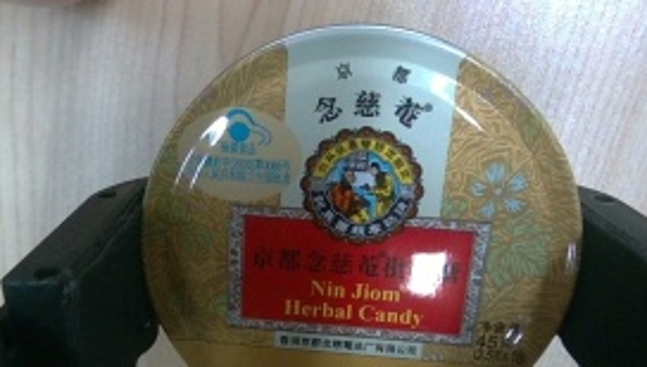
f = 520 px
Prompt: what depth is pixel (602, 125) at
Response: About 12.9 centimetres

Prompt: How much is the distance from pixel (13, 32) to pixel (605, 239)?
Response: About 14.3 centimetres

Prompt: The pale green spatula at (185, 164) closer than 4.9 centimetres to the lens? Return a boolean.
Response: Not in this picture

